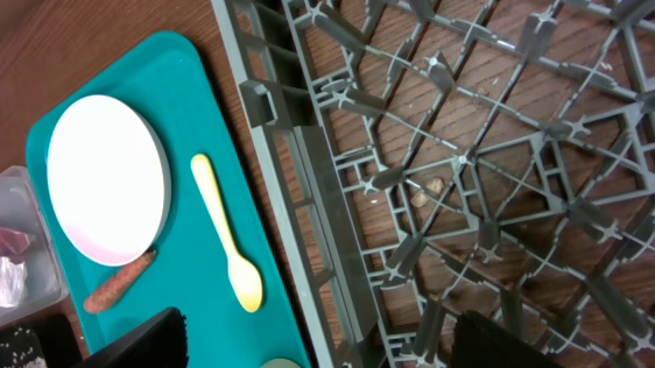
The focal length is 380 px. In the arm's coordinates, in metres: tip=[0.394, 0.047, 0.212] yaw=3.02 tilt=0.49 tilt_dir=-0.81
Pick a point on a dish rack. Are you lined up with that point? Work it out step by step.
Dish rack: at (512, 226)
Where the gripper would land: (425, 206)
Offset right in the picture ≈ 0.060 m
Offset up in the picture ≈ -0.010 m
Picture right, in the arm's axes = (cos(yaw), sin(yaw)) = (cos(3.02), sin(3.02)) = (-0.993, 0.121)
Picture up, in the arm's axes = (-sin(yaw), cos(yaw)) = (-0.121, -0.993)
Move = offset right × picture right + offset up × picture up = 0.060 × (-0.993, 0.121) + (-0.010) × (-0.121, -0.993) = (-0.058, 0.017) m
Goal = tip + move = (0.394, 0.047) + (-0.058, 0.017) = (0.336, 0.064) m
Distance to move = √((-0.058)² + 0.017²) = 0.060 m
Lined up (within 0.02 m)? 0.060 ≥ 0.02, so no
